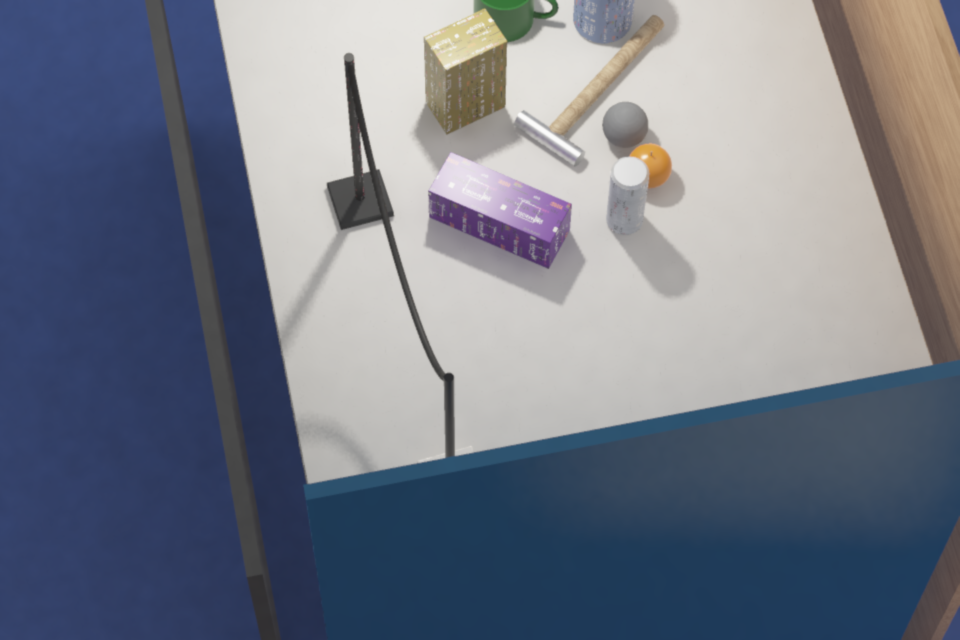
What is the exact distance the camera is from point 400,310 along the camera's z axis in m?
3.323

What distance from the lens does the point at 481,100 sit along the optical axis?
11.234ft

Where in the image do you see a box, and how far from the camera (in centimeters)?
[499,210], 331.0 centimeters

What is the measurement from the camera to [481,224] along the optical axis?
10.941 feet

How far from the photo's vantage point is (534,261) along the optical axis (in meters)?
3.354

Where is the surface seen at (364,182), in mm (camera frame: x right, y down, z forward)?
(-165, -196, 3400)

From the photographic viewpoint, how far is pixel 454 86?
131.98 inches

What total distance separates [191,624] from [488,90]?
1.163 metres

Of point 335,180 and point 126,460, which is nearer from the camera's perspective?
point 335,180

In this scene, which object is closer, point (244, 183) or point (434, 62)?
point (434, 62)

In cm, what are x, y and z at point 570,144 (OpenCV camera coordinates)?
(13.0, -25.2, 341.8)

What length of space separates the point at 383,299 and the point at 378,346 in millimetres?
74

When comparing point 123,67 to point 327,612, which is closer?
point 327,612

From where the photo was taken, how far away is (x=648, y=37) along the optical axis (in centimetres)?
350.9

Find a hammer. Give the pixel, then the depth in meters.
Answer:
(586,97), 3.456 meters

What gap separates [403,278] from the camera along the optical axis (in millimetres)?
3134

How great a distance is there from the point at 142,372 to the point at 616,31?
1.215 meters

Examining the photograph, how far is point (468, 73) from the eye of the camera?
3343mm

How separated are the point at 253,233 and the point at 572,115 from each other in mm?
1099
